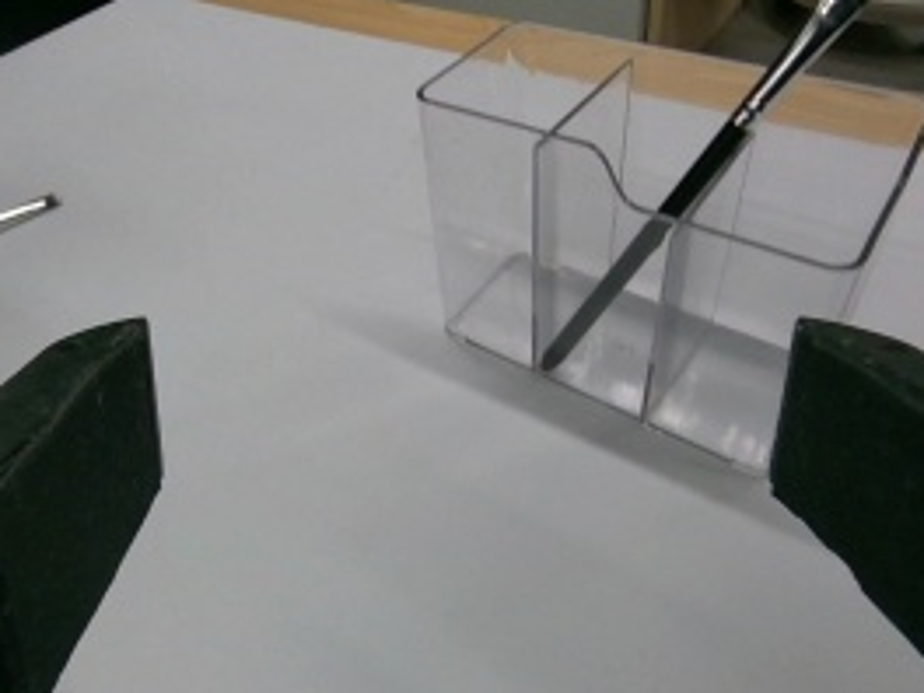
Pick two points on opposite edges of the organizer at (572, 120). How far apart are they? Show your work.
True span ≈ 12.5 cm
Edge pixels: (421, 98), (855, 293)
Span in the image = √((855 − 421)² + (293 − 98)²) = 476 px
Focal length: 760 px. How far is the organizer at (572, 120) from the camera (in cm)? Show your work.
Depth = focal length × true span / span in the image = 760 × 12.5 / 476 = 20.0 cm
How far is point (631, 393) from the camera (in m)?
0.248
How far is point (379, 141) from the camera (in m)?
0.408
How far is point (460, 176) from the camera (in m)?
0.237
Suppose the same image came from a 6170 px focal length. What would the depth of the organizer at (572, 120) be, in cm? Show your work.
Depth = focal length × true span / span in the image = 6170 × 12.5 / 476 = 162.0 cm
